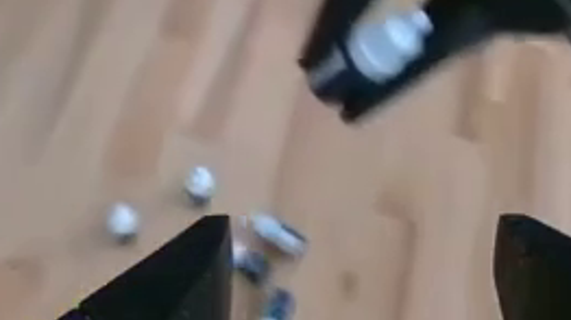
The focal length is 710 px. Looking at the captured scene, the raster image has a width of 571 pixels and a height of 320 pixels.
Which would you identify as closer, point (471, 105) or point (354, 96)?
point (354, 96)

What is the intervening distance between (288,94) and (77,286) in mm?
238

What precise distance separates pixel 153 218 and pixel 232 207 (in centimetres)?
6.1

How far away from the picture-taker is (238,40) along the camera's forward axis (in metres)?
0.64

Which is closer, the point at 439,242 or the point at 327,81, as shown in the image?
the point at 327,81

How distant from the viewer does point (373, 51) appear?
0.22m

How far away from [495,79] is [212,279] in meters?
0.64

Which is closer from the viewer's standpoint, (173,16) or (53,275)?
(53,275)

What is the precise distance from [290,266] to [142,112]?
17.7cm

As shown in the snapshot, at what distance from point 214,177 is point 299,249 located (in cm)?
9.2

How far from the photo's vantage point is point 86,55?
60.4cm

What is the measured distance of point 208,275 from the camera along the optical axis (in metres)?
0.09

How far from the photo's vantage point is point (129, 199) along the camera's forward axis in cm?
55.1

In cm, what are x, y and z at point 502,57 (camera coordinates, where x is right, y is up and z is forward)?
(21.6, 10.2, 69.5)

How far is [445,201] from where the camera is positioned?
1.975 feet

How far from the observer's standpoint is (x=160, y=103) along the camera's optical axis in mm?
596

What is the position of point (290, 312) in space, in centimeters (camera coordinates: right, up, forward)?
(0.5, -11.1, 52.4)

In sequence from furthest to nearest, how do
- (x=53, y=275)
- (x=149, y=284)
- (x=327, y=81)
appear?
(x=53, y=275) → (x=327, y=81) → (x=149, y=284)

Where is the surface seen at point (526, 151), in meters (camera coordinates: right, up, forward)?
(0.221, 0.008, 0.644)

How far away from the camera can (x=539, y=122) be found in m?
0.66

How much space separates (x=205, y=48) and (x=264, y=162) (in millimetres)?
122

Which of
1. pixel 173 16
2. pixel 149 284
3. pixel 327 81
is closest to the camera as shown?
pixel 149 284

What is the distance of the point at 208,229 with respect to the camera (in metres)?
0.10
